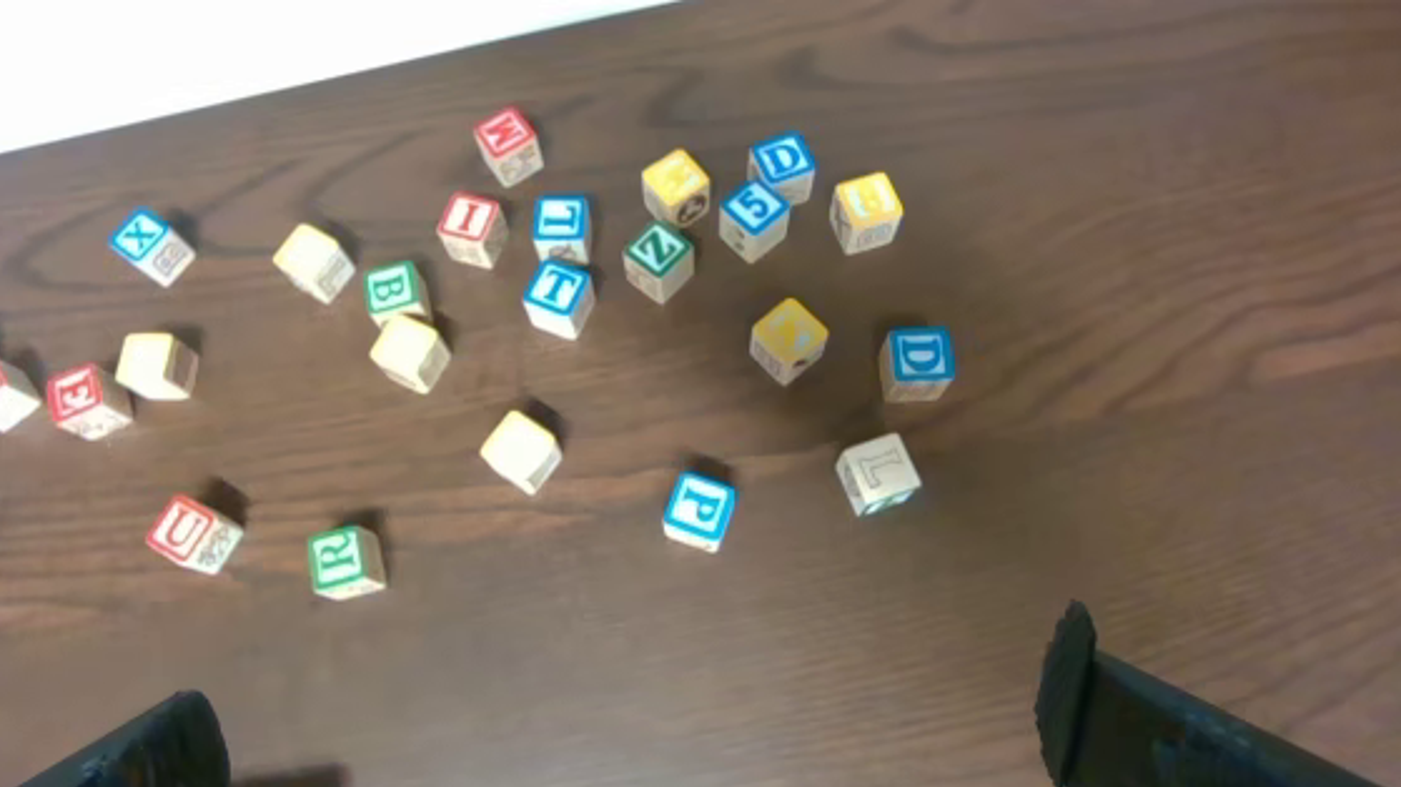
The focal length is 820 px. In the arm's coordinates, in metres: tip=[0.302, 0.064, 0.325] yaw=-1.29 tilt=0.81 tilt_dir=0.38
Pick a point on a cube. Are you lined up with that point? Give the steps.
Cube: pixel (191, 537)
Where the gripper would land if it went straight down: (688, 763)
Error right in the image ≈ -0.264 m
Error up in the image ≈ 0.110 m
Image right, in the arm's axes = (cos(yaw), sin(yaw)) = (cos(-1.29), sin(-1.29)) = (0.277, -0.961)
Image up, in the arm's axes = (-sin(yaw), cos(yaw)) = (0.961, 0.277)
Move = error right × image right + error up × image up = -0.264 × (0.277, -0.961) + 0.110 × (0.961, 0.277) = (0.033, 0.284) m
Target = tip + move = (0.302, 0.064) + (0.033, 0.284) = (0.335, 0.348) m
Length of the move = √(0.033² + 0.284²) = 0.286 m
Lined up (within 0.02 m)? 0.286 ≥ 0.02, so no
